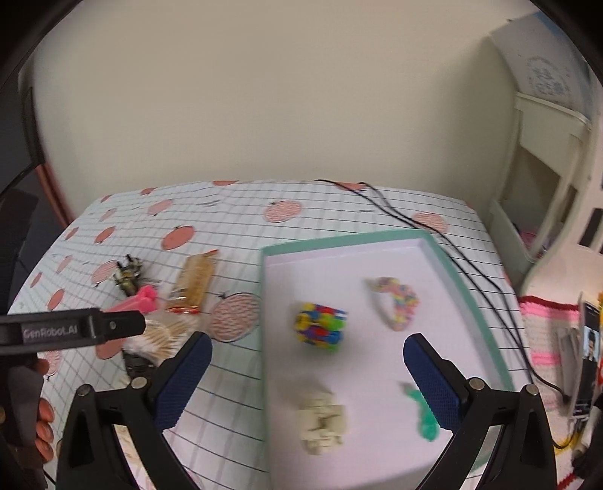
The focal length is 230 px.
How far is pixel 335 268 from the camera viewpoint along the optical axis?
11.40 inches

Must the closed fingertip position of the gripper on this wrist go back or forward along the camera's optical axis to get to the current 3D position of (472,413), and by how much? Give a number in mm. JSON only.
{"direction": "back", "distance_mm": 82}

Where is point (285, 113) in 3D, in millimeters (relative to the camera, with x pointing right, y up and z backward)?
(-42, 321, -411)

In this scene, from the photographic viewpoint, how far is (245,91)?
38.2 cm

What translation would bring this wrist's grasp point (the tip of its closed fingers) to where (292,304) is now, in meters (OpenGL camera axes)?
(-0.016, -0.006, -0.127)

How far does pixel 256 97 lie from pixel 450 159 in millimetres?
437

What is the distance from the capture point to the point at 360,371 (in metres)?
0.20

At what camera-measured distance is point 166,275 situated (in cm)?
30.7

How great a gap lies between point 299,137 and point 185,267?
35.6 cm

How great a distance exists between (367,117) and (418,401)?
473 millimetres

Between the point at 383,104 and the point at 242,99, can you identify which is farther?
the point at 242,99

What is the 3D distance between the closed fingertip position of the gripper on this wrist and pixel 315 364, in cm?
9.6

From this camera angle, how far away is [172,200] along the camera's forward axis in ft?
1.58

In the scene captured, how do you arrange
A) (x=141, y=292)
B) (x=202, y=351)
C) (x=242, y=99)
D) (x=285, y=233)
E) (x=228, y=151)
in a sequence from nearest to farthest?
(x=202, y=351)
(x=141, y=292)
(x=285, y=233)
(x=242, y=99)
(x=228, y=151)

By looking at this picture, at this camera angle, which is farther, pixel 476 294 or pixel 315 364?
pixel 476 294

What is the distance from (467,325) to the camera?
21.1 cm

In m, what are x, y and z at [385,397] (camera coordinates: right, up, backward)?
(0.072, -0.119, -0.177)

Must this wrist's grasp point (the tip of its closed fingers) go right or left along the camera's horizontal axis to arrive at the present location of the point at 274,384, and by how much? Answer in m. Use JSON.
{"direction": "left", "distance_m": 0.029}

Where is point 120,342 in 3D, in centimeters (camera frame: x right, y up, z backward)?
(-24.7, -10.2, -22.4)

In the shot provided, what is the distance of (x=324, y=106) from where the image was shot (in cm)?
38.5

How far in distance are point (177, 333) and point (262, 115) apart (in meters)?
0.45

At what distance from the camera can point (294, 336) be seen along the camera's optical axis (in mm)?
229

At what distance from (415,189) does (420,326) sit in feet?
1.19

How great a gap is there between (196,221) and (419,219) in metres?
0.40

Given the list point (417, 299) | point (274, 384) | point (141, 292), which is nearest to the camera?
point (274, 384)

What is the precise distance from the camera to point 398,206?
38.7 cm

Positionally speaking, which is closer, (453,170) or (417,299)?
(417,299)
